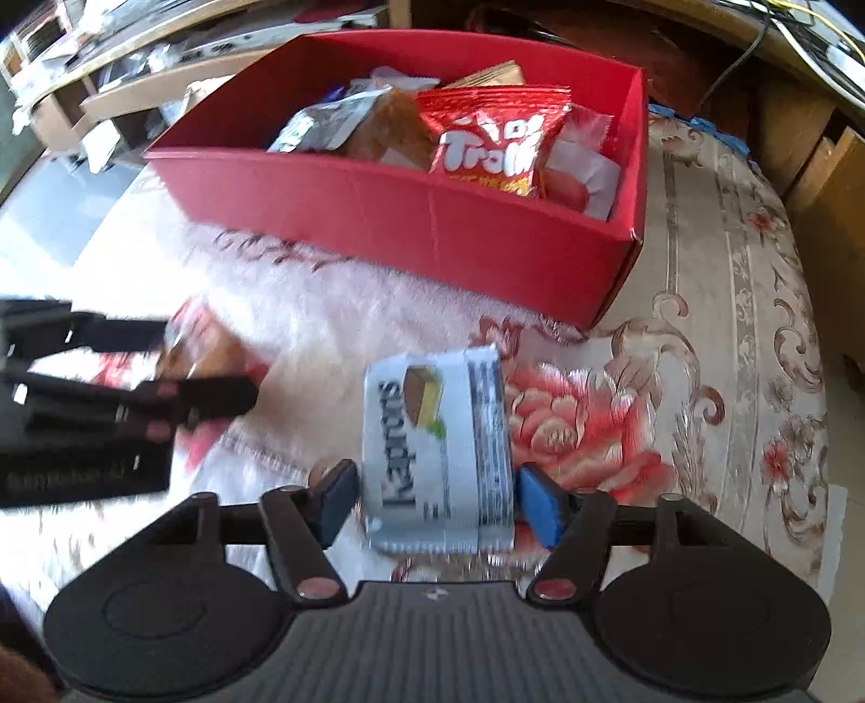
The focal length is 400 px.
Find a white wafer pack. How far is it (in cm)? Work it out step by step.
Location: (438, 449)
Edge pixels: (425, 354), (444, 555)
Apparent size = sqrt((444 - 425)^2 + (555 - 354)^2) = 202 px
Real size ≈ 7.4 cm
Depth = focal length * real size / apparent size = 400 * 7.4 / 202 = 14.7 cm
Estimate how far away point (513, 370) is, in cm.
18.2
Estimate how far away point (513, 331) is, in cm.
18.9
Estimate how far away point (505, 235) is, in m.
0.15
